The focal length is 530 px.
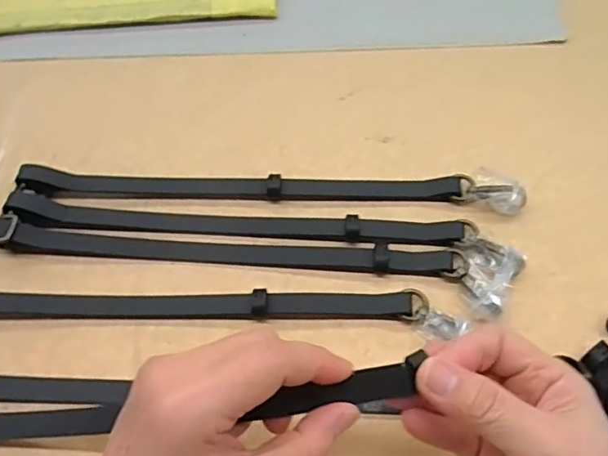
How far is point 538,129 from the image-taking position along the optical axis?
430 mm

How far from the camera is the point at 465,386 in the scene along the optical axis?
23.4 centimetres

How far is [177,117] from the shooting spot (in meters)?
0.45

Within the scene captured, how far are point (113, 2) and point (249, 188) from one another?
265mm

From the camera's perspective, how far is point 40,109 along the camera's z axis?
46.4cm

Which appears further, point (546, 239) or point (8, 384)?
point (546, 239)

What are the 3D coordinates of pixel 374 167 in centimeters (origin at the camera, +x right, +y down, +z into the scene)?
(5.7, -4.9, 42.4)

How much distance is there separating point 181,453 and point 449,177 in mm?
285

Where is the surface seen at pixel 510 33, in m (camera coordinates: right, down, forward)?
(0.225, -0.212, 0.575)

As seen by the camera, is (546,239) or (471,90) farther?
(471,90)

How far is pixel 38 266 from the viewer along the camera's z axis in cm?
39.0

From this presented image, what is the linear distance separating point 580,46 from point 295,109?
26.6cm

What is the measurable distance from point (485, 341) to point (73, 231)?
0.30 meters

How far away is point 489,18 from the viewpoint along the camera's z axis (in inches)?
22.83

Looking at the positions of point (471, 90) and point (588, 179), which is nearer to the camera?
point (588, 179)

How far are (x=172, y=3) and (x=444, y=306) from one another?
38.5 centimetres

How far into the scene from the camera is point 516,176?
16.04 inches

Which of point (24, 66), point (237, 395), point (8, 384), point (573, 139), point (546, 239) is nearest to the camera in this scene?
point (237, 395)

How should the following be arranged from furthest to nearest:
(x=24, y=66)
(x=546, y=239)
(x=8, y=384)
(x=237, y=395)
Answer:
(x=24, y=66), (x=546, y=239), (x=8, y=384), (x=237, y=395)

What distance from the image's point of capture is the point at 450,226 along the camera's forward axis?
38.3 cm

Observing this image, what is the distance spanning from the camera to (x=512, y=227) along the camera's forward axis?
0.39 metres

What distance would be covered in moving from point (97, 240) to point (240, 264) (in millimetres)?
107

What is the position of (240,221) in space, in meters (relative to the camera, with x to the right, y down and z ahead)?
(-0.047, -0.005, 0.401)
